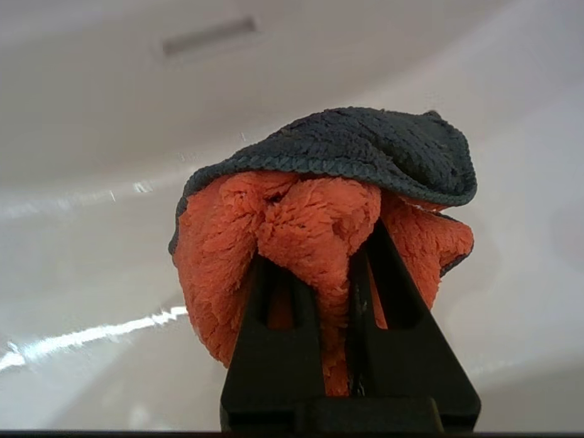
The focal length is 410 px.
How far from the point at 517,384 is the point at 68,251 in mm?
347

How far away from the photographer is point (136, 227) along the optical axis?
0.337m

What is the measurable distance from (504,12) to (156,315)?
1.185 ft

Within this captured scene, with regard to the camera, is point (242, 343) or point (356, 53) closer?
point (242, 343)

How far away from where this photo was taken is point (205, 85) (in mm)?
300

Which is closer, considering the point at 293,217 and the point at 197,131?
the point at 293,217

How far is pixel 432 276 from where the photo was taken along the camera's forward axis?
115mm

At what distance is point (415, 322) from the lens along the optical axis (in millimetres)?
85

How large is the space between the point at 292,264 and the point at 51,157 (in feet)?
0.952

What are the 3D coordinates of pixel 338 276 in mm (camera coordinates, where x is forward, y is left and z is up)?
(93, -10, -13)

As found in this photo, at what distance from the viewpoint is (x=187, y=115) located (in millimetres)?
319

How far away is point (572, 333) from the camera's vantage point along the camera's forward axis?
0.975ft

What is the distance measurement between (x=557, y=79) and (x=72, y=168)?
1.263 ft

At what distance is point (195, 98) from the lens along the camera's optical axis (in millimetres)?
308

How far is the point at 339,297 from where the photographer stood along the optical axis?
0.093 meters

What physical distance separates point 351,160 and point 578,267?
0.296 metres

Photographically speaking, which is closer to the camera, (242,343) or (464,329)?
(242,343)

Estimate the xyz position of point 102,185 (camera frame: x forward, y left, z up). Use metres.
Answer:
(0.339, 0.159, 0.028)

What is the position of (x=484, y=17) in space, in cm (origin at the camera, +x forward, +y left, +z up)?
(32.6, -15.2, 15.9)

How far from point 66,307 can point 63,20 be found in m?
0.203

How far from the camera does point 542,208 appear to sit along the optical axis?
320 mm
